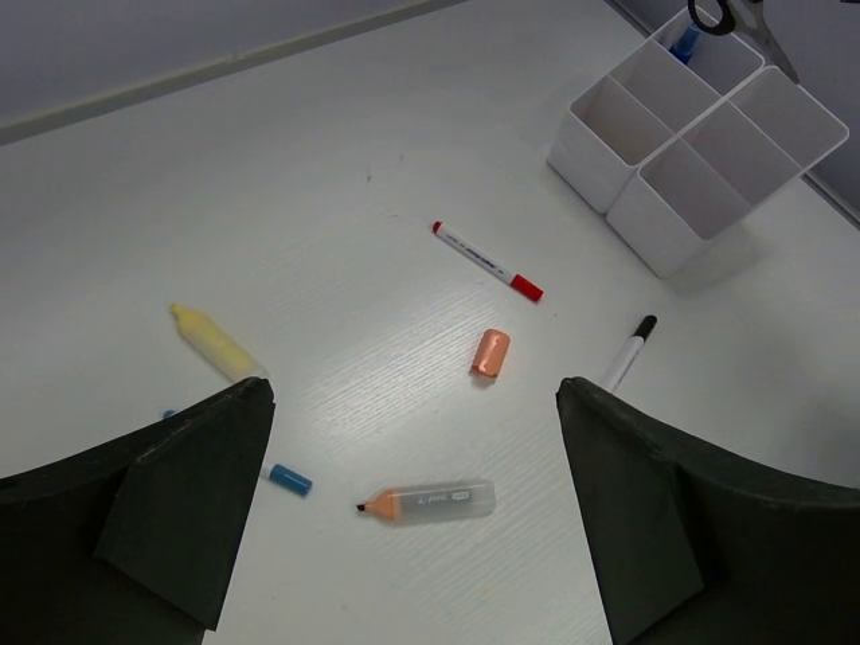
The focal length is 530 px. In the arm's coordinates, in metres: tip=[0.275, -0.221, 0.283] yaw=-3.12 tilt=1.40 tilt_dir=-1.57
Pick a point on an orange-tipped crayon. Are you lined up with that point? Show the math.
Orange-tipped crayon: at (427, 501)
Where the gripper would land if lowered vertically: (376, 529)
Offset right in the image: about 0.036 m
Offset up in the image: about 0.018 m
Image right, in the arm's axes = (cos(yaw), sin(yaw)) = (cos(-3.12), sin(-3.12)) = (-1.000, -0.022)
Image up, in the arm's axes = (-sin(yaw), cos(yaw)) = (0.022, -1.000)
Move = offset right * image right + offset up * image up = 0.036 * (-1.000, -0.022) + 0.018 * (0.022, -1.000) = (-0.036, -0.019) m
Goal = tip + move = (0.275, -0.221) + (-0.036, -0.019) = (0.239, -0.240) m
Length of the move = sqrt((-0.036)^2 + (-0.019)^2) = 0.041 m
Lined up (within 0.02 m)? 0.041 >= 0.02, so no
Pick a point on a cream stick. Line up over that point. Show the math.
Cream stick: at (215, 341)
Where the gripper would land if lowered vertically: (376, 529)
Offset right in the image: about -0.134 m
Offset up in the image: about 0.134 m
Image right, in the arm's axes = (cos(yaw), sin(yaw)) = (cos(-3.12), sin(-3.12)) = (-1.000, -0.022)
Image up, in the arm's axes = (-sin(yaw), cos(yaw)) = (0.022, -1.000)
Move = offset right * image right + offset up * image up = -0.134 * (-1.000, -0.022) + 0.134 * (0.022, -1.000) = (0.137, -0.131) m
Goal = tip + move = (0.275, -0.221) + (0.137, -0.131) = (0.412, -0.352) m
Length of the move = sqrt(0.137^2 + (-0.131)^2) = 0.190 m
Already lined up (within 0.02 m)? 0.190 >= 0.02, so no
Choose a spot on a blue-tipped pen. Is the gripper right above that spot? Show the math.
Blue-tipped pen: at (288, 477)
Where the gripper would land if lowered vertically: (376, 529)
Offset right in the image: about -0.066 m
Offset up in the image: about 0.032 m
Image right, in the arm's axes = (cos(yaw), sin(yaw)) = (cos(-3.12), sin(-3.12)) = (-1.000, -0.022)
Image up, in the arm's axes = (-sin(yaw), cos(yaw)) = (0.022, -1.000)
Move = offset right * image right + offset up * image up = -0.066 * (-1.000, -0.022) + 0.032 * (0.022, -1.000) = (0.067, -0.031) m
Goal = tip + move = (0.275, -0.221) + (0.067, -0.031) = (0.342, -0.252) m
Length of the move = sqrt(0.067^2 + (-0.031)^2) = 0.074 m
Lined up (within 0.02 m)? 0.074 >= 0.02, so no
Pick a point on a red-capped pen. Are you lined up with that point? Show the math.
Red-capped pen: at (487, 261)
Where the gripper would land if lowered vertically: (376, 529)
Offset right in the image: about 0.091 m
Offset up in the image: about 0.239 m
Image right, in the arm's axes = (cos(yaw), sin(yaw)) = (cos(-3.12), sin(-3.12)) = (-1.000, -0.022)
Image up, in the arm's axes = (-sin(yaw), cos(yaw)) = (0.022, -1.000)
Move = offset right * image right + offset up * image up = 0.091 * (-1.000, -0.022) + 0.239 * (0.022, -1.000) = (-0.086, -0.241) m
Goal = tip + move = (0.275, -0.221) + (-0.086, -0.241) = (0.189, -0.462) m
Length of the move = sqrt((-0.086)^2 + (-0.241)^2) = 0.256 m
Lined up (within 0.02 m)? 0.256 >= 0.02, so no
